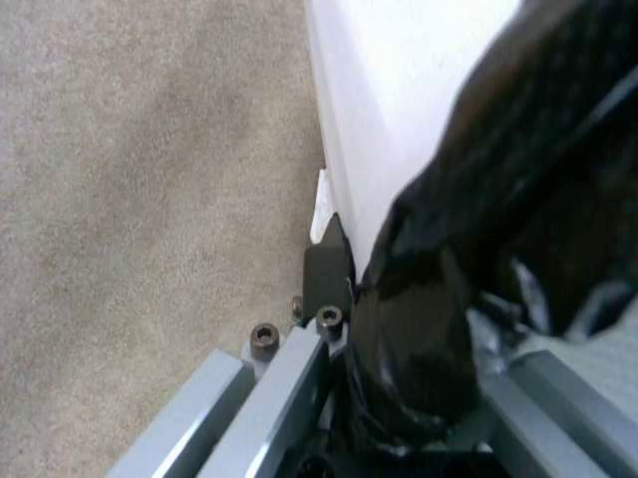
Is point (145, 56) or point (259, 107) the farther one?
point (259, 107)

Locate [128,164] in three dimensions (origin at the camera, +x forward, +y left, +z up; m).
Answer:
(0.325, 0.191, 0.055)

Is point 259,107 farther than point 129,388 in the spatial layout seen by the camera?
Yes

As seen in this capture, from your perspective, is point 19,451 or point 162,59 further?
point 162,59

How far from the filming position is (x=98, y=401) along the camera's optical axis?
297 millimetres

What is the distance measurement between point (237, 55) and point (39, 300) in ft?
0.91

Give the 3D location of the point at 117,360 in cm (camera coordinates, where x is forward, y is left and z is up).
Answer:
(30.7, 19.1, -8.8)

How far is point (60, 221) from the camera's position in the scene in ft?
0.96

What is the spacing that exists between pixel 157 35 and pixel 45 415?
29.2 cm

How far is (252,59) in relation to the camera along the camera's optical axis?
0.40 m

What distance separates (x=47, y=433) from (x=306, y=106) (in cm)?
37.2

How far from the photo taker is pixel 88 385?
294 millimetres

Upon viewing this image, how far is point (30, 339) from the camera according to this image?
27.7cm

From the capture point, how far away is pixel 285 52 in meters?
0.43

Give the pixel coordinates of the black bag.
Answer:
[531, 200]

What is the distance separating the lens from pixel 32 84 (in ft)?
0.95

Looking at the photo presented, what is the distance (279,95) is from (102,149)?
0.20 metres

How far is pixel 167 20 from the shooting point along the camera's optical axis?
34.9 cm
